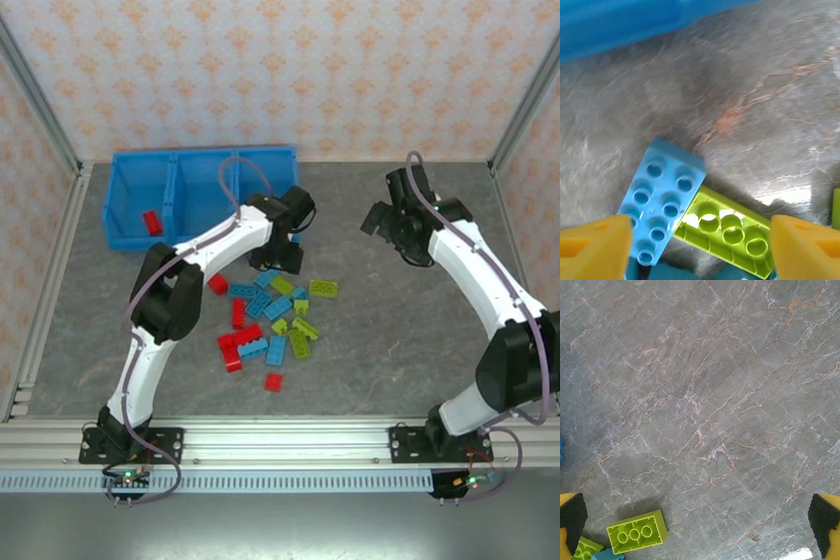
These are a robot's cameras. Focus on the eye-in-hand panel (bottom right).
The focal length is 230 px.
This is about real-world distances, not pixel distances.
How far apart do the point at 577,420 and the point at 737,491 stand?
0.745ft

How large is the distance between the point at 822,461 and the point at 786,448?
38 mm

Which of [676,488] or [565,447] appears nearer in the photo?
[676,488]

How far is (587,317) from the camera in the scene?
1.005 feet

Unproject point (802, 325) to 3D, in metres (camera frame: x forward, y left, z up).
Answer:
(0.247, -0.111, 0.103)

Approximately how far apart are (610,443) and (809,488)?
0.788 feet

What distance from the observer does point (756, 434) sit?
254mm

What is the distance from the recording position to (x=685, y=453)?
271mm

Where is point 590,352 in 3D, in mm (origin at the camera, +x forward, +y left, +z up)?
(303, 148, 91)

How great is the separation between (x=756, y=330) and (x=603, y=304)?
20.6 cm

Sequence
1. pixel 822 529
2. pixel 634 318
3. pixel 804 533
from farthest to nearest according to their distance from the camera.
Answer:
pixel 634 318, pixel 804 533, pixel 822 529

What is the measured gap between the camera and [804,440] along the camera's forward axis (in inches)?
9.60

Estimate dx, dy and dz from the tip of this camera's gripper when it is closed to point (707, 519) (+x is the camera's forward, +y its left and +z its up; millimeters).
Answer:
(170, -10, -80)

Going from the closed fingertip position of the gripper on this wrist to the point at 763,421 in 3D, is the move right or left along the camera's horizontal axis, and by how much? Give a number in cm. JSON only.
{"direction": "right", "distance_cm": 7.2}

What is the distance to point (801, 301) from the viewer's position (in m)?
0.248

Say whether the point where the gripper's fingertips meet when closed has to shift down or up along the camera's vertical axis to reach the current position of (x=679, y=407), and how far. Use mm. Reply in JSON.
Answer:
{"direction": "up", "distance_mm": 49}

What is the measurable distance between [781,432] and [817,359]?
3.37 inches

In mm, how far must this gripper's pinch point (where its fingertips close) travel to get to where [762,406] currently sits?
182

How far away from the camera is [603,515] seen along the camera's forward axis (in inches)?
11.49

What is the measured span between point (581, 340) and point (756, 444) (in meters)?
0.269

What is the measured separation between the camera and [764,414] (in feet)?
0.830

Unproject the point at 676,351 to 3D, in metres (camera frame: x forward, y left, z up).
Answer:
(0.277, 0.029, 0.084)

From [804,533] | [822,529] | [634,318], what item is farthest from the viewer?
[634,318]

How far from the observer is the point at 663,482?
276 millimetres

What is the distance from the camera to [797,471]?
244 mm

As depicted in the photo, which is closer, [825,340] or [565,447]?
[825,340]

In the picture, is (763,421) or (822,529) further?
(763,421)
